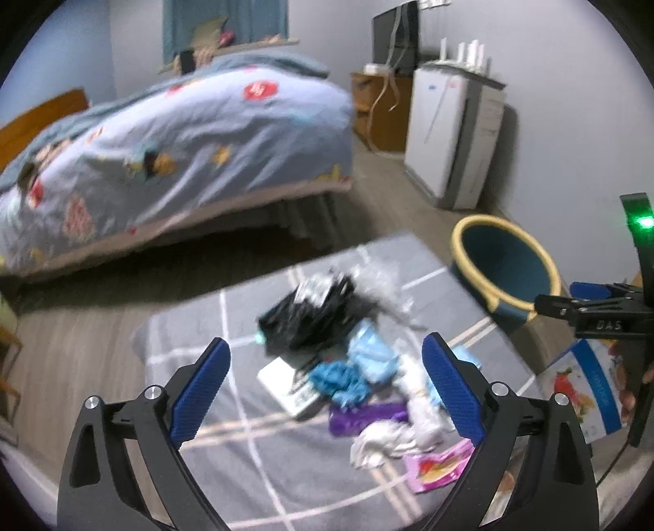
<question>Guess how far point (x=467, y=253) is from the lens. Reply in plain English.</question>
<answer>Point (x=467, y=253) sits 51.7 centimeters from the camera.</answer>
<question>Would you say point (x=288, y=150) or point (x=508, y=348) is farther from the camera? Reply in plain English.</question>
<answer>Of point (x=288, y=150) and point (x=508, y=348), the one sitting further away is point (x=288, y=150).</answer>
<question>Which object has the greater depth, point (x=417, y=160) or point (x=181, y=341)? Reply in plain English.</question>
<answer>Between point (x=417, y=160) and point (x=181, y=341), the object deeper in the scene is point (x=417, y=160).</answer>
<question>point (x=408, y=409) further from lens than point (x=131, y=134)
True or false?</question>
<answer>false</answer>
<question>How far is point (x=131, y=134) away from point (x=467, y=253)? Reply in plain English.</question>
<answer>A straight line from point (x=131, y=134) to point (x=467, y=253) would be 86.8 centimeters long.</answer>
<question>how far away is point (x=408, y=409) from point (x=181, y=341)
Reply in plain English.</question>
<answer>As the crow flies, point (x=181, y=341) to point (x=408, y=409) is 31.8 centimeters.</answer>
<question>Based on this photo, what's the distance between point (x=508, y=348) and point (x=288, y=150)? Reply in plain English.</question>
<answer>Point (x=508, y=348) and point (x=288, y=150) are 51.7 centimeters apart.</answer>
